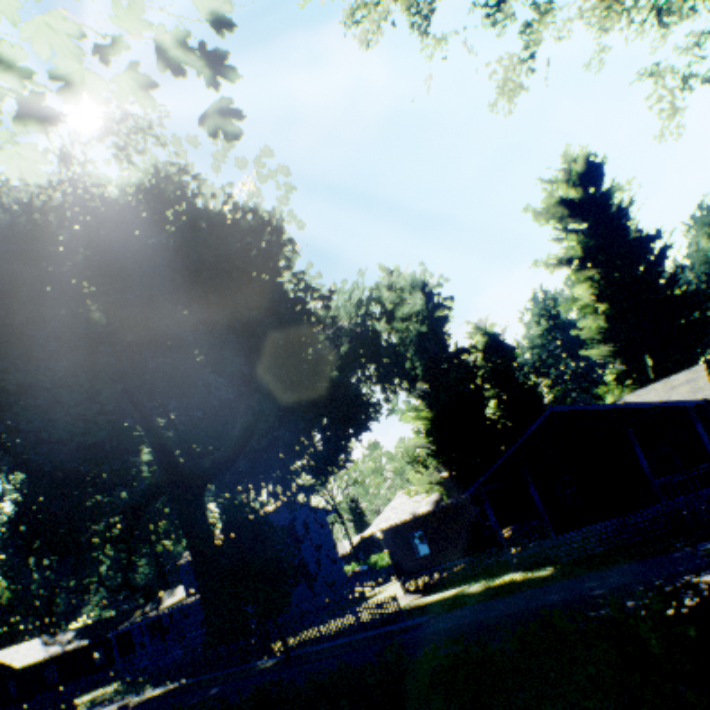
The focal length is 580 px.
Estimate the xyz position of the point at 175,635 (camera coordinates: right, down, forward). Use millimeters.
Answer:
(-16682, 26007, 50333)

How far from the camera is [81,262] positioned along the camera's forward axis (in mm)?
28189

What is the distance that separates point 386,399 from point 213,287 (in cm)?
1239

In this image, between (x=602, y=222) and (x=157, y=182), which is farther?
(x=602, y=222)

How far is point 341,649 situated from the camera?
22211 mm

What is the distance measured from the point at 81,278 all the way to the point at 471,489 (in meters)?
21.3

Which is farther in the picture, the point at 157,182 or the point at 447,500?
the point at 447,500

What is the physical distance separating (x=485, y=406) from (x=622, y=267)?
13.2 meters

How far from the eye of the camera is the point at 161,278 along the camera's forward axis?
93.0 ft

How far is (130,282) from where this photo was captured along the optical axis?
28543 millimetres

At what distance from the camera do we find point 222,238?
27.6 meters

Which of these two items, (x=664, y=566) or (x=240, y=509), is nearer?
(x=664, y=566)

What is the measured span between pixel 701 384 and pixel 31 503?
128 ft

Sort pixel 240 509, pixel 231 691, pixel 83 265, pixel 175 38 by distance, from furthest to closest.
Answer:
pixel 83 265
pixel 240 509
pixel 231 691
pixel 175 38

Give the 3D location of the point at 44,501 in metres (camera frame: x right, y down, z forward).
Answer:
(-19.76, 9.40, 35.51)

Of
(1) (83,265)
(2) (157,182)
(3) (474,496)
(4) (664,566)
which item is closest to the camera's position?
(4) (664,566)

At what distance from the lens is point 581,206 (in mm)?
43025

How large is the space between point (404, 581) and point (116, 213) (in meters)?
27.2

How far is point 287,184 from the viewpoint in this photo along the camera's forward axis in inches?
1423

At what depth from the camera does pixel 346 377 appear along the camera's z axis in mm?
36774

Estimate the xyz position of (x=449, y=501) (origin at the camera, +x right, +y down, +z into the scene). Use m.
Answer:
(5.58, 8.80, 33.38)

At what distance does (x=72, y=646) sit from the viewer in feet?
180

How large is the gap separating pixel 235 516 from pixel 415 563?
600 inches
